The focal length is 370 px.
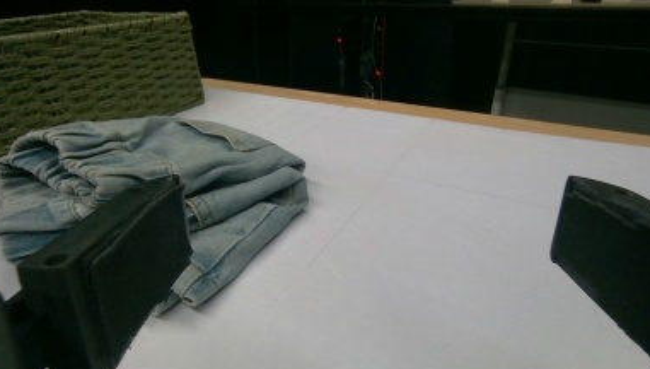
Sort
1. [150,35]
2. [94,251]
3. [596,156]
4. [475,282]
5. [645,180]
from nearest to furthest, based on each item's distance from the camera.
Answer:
[94,251] → [475,282] → [645,180] → [596,156] → [150,35]

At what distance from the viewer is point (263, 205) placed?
263 millimetres

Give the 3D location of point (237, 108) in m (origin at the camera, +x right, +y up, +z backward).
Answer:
(-0.118, 0.103, -0.506)

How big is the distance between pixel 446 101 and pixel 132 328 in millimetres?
1629

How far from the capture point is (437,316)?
196 mm

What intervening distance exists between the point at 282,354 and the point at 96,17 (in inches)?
24.98

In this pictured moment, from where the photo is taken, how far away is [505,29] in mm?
1406

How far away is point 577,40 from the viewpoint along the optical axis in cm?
133.8

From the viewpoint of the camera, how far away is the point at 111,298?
6.4cm

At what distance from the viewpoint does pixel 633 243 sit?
0.069 meters

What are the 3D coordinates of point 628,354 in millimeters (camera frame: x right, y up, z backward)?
(145, -81, -173)

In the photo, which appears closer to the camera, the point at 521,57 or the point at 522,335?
the point at 522,335

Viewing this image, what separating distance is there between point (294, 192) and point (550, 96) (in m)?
1.527

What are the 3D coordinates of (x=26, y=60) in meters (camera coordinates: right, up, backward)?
(-0.280, 0.116, -0.354)

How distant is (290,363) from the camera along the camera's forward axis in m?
0.178

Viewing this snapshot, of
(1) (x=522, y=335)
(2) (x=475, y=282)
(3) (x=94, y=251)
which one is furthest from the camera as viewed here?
(2) (x=475, y=282)

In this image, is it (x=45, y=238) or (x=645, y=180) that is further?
(x=645, y=180)

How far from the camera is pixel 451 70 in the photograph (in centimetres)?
148.5

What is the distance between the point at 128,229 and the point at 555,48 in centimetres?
169.8

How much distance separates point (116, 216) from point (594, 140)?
17.55 inches

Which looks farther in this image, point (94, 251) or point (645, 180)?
point (645, 180)

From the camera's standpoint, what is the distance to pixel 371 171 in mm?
337
